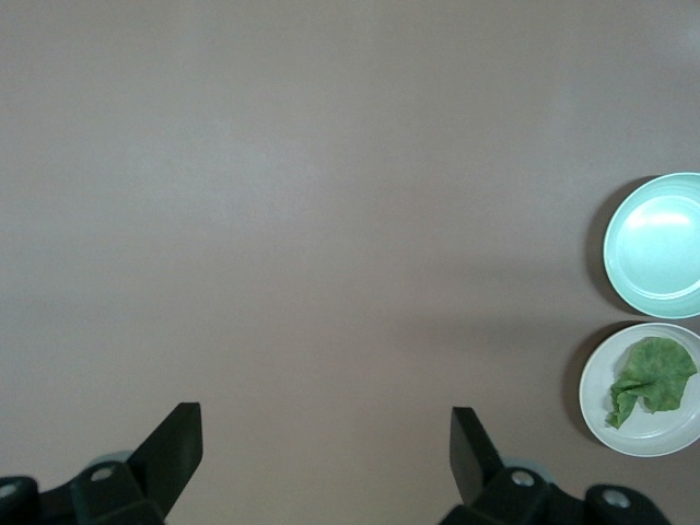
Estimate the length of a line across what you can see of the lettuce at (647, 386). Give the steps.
Physical size: about 9.4 cm
Endpoints: (619, 372), (680, 402)
Size in the image = sqrt((680 - 619)^2 + (402 - 372)^2) = 68 px
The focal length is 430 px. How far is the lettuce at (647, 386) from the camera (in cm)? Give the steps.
Depth = focal length * physical size / size in the image = 430 * 9.4 / 68 = 59.4 cm
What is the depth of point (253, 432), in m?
0.645
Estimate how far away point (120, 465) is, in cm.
10.9
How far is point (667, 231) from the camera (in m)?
0.581
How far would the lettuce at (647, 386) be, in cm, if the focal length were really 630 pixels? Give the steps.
Depth = focal length * physical size / size in the image = 630 * 9.4 / 68 = 87.1 cm
